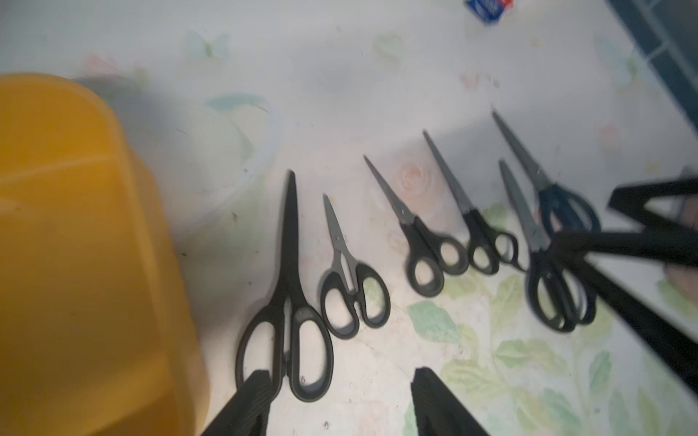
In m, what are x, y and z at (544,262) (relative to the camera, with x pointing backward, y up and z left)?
(-0.242, -0.029, -0.201)

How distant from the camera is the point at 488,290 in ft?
0.755

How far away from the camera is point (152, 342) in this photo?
17.2cm

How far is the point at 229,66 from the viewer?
238 mm

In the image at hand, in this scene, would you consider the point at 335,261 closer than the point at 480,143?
Yes

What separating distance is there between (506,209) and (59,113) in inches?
14.57

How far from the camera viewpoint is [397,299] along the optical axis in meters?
0.213

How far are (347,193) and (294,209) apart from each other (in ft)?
0.167

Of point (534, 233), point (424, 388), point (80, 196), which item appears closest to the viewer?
point (424, 388)

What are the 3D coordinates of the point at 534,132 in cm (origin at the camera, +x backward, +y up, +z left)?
(-28.9, 11.0, -22.8)

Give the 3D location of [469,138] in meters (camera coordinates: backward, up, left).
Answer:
(-0.269, 0.095, -0.140)

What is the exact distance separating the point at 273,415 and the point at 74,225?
0.197 m

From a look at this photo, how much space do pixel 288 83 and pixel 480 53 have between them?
0.244 m

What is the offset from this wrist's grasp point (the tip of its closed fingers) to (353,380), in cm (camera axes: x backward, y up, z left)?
(-9.7, -5.9, -0.9)

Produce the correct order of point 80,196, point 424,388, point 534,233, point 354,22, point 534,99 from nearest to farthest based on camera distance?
point 424,388
point 80,196
point 534,233
point 354,22
point 534,99

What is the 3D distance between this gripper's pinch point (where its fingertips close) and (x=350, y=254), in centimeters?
12.4

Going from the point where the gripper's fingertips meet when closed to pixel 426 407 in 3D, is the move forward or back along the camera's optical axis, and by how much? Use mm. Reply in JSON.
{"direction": "back", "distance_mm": 18}

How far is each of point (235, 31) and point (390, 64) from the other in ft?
0.544

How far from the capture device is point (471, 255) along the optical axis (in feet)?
0.757

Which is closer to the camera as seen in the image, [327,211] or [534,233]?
[327,211]

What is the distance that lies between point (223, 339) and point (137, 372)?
0.056 meters

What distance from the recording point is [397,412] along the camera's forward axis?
0.192 metres

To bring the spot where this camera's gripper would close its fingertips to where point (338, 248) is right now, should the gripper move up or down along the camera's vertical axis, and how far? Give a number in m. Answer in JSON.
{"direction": "up", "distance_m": 0.036}

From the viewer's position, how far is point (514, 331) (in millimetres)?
225

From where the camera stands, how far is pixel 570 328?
0.760 ft

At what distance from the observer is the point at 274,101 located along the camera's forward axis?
237 millimetres

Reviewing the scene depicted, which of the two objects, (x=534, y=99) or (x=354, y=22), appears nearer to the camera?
(x=354, y=22)
